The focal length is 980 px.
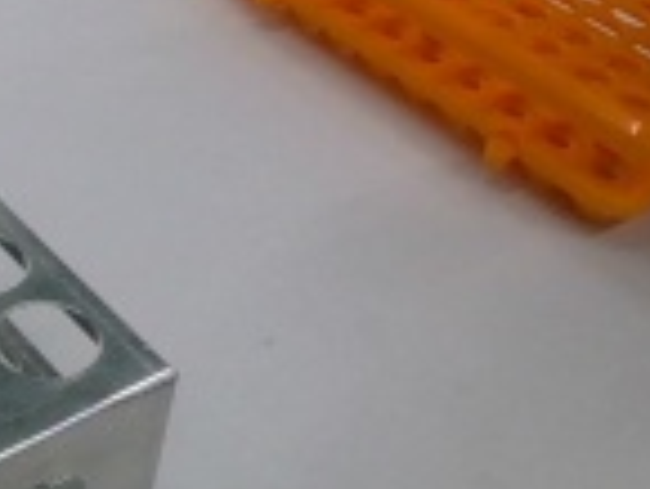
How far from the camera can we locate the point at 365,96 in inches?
16.15

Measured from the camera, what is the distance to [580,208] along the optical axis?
0.378 metres

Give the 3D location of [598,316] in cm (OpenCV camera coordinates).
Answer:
(9.0, 2.4, 33.1)

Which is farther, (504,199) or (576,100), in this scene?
(504,199)

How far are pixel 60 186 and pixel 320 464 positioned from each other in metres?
0.133

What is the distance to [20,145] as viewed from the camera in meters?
0.332

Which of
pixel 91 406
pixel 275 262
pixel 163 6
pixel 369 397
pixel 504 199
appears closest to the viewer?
pixel 91 406

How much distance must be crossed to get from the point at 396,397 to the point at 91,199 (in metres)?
0.120

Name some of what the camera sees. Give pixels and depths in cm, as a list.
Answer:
- orange rack [526,24]: 38.2 cm

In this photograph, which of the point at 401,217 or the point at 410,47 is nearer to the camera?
the point at 401,217

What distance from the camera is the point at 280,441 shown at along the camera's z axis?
10.09 inches

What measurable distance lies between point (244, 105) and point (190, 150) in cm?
4.3

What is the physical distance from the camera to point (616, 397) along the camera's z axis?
301mm

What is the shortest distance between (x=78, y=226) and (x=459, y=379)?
127mm

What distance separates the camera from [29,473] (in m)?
0.154

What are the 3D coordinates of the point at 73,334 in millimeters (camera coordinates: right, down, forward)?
(-45, 16, 170)

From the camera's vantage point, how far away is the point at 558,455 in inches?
10.87

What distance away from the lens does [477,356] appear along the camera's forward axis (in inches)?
11.84
